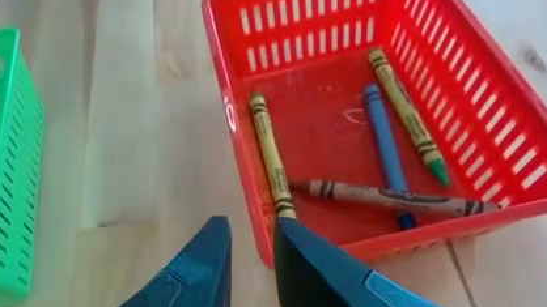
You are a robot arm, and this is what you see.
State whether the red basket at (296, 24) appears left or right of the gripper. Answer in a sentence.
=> To line up with the red basket, the gripper must shift right.
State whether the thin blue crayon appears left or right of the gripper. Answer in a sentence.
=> To line up with the thin blue crayon, the gripper must shift right.
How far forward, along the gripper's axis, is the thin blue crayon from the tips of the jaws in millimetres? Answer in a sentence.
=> Only counting the approach direction, the thin blue crayon is forward of the fingertip plane by 102 mm.
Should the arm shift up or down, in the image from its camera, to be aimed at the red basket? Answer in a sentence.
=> As shown by the wrist cam, the gripper reaches the red basket in aim by moving up.
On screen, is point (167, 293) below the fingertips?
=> Yes.
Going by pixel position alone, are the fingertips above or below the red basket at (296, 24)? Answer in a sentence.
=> The fingertips appear below the red basket at (296, 24) in the picture.
